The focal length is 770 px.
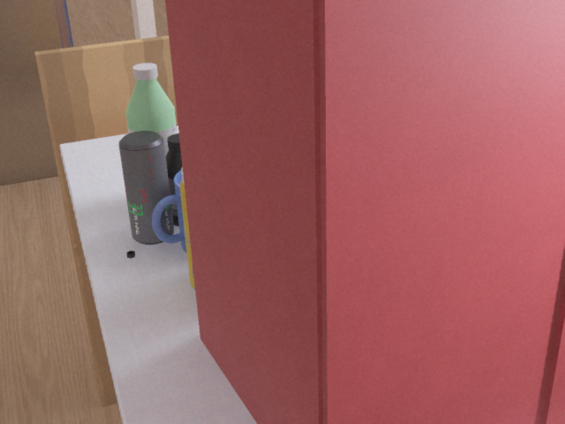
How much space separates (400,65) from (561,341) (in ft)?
0.976

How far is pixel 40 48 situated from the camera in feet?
7.871

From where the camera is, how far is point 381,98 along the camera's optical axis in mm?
439

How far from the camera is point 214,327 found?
72.8 centimetres

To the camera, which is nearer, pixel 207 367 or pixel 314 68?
pixel 314 68

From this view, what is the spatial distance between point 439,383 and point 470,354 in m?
0.032

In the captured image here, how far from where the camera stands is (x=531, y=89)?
0.490 meters

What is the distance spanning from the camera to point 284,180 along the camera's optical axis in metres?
0.491

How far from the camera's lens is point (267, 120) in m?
0.492

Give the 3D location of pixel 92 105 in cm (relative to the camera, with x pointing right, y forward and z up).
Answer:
(-32.5, 131.5, 18.2)

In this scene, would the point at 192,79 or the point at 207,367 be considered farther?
the point at 207,367

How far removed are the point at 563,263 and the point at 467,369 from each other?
0.108m

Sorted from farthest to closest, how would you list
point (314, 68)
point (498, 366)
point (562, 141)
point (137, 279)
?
point (137, 279), point (498, 366), point (562, 141), point (314, 68)

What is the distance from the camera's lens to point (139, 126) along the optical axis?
3.200 ft

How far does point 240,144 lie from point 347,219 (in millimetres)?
119

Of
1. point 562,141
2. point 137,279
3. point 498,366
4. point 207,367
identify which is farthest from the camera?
point 137,279

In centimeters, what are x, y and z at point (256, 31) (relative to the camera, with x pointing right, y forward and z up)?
(-1.6, 47.5, 11.2)

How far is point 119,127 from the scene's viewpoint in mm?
1348

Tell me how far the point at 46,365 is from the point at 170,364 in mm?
1085

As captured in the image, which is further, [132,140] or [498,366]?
[132,140]

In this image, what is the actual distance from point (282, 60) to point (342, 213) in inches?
3.84

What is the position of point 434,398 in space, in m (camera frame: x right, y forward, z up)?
(0.115, 0.579, -0.141)

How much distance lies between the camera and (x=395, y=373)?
1.792 ft
